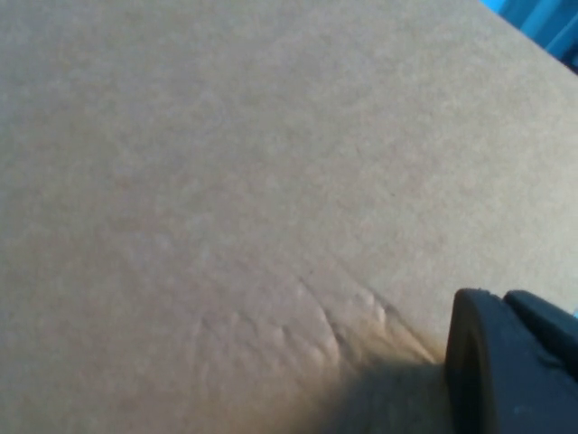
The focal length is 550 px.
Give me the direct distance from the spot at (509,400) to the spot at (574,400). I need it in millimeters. 9 millimeters
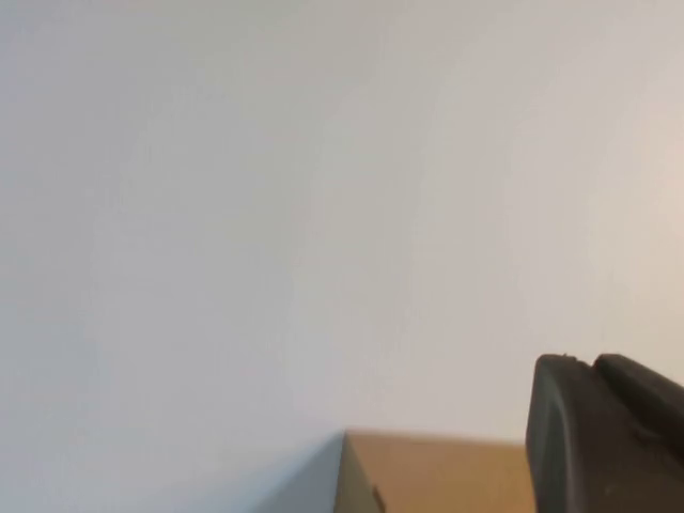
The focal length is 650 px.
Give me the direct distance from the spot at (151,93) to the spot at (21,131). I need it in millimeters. 102 millimeters
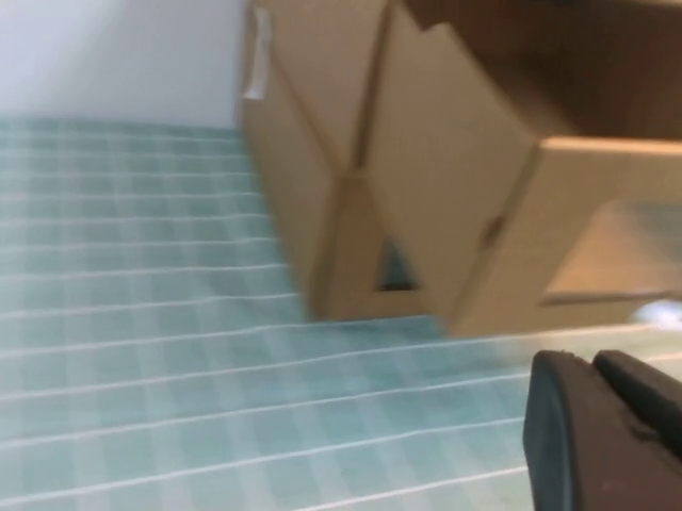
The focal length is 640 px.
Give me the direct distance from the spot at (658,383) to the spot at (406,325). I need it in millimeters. 443 millimeters
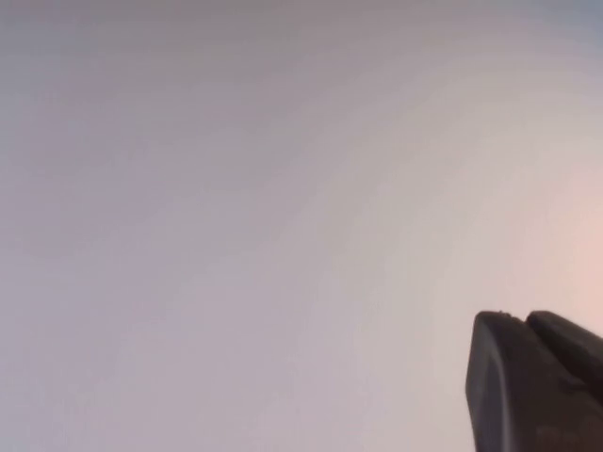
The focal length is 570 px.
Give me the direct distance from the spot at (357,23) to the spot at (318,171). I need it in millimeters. 210 millimeters
